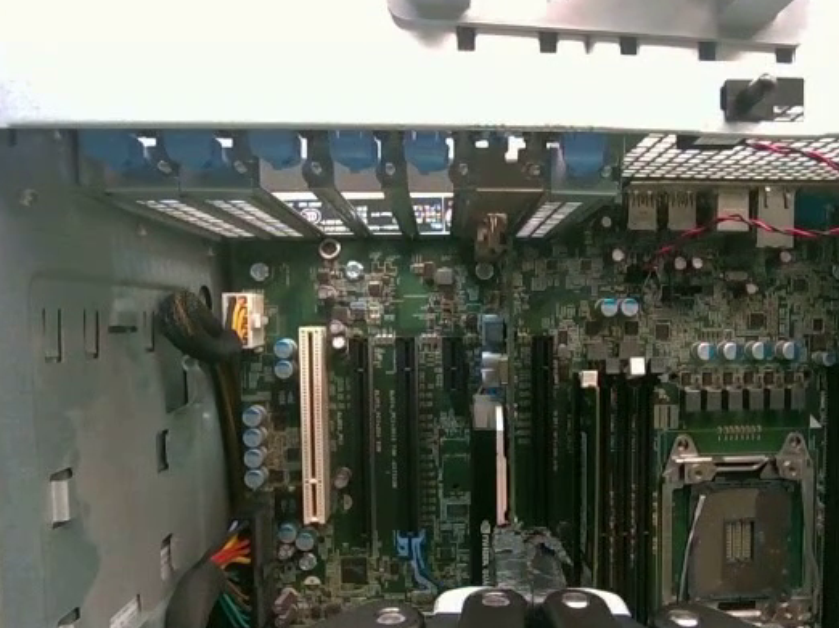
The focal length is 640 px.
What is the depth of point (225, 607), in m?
0.249
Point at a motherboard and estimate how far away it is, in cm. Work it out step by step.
Position in the image: (589, 394)
Opposite edges: (242, 423), (827, 412)
Apparent size = √((827 − 242)² + (423 − 412)²) = 585 px
True size ≈ 27.3 cm
Distance from the camera = focal length × true size / apparent size = 640 × 27.3 / 585 = 29.9 cm
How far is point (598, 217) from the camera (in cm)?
28.6
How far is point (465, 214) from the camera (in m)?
0.219
